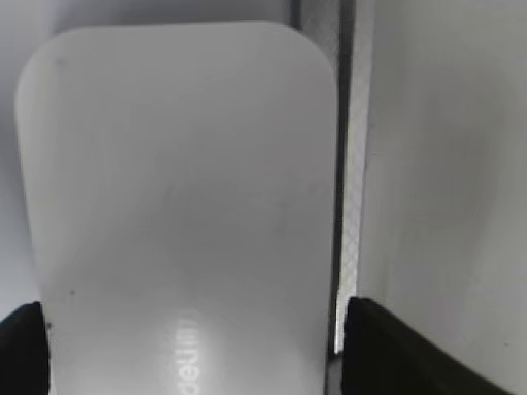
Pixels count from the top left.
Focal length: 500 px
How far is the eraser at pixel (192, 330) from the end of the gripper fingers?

Close to 0.008m.

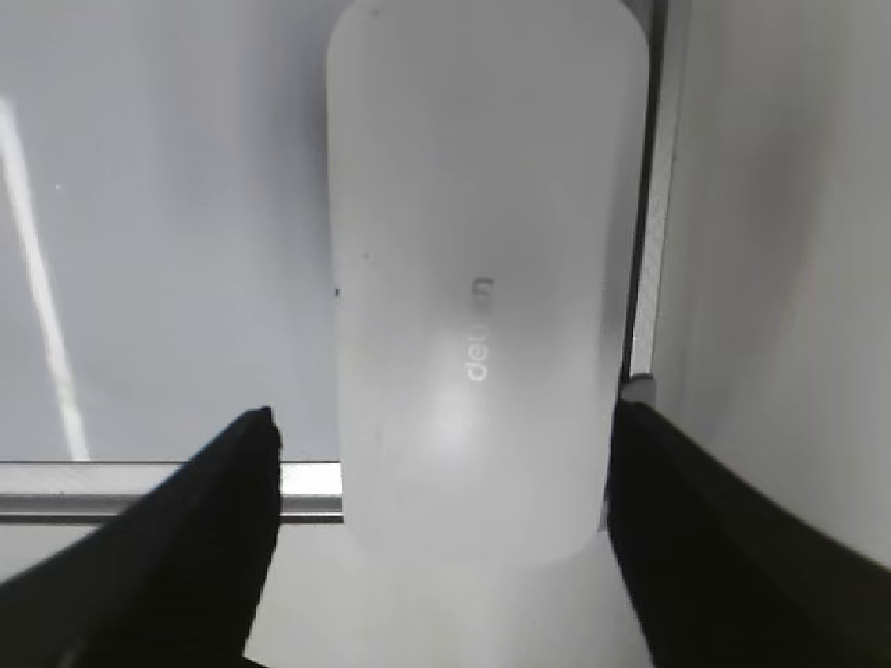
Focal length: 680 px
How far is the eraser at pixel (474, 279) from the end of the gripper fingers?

Close to 0.044m.

